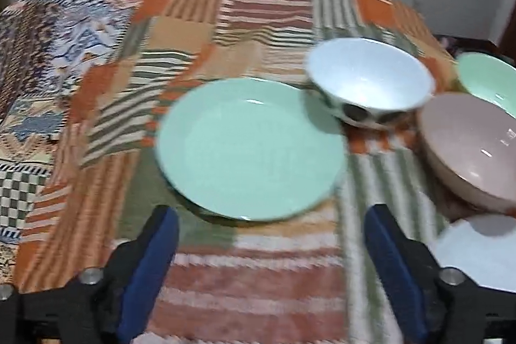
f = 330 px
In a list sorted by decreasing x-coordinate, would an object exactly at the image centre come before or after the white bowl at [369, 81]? after
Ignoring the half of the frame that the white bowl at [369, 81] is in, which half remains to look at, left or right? left
